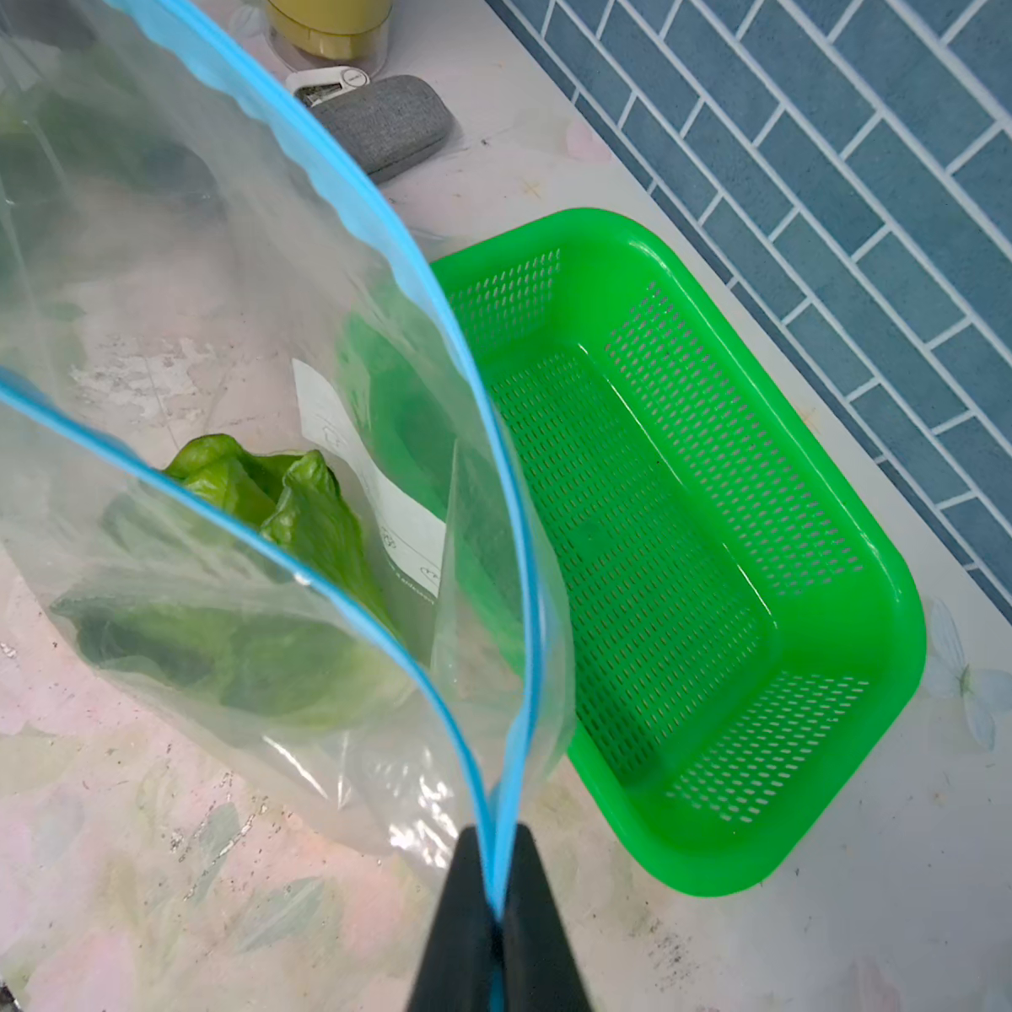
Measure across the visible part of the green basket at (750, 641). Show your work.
Actual size ≈ 39.4 cm
Edge pixels: (615, 215), (791, 847)
Apparent size = √((791 - 615)² + (847 - 215)²) = 656 px
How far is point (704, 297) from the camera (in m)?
0.414
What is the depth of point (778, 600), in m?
0.447
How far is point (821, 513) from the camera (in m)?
0.396
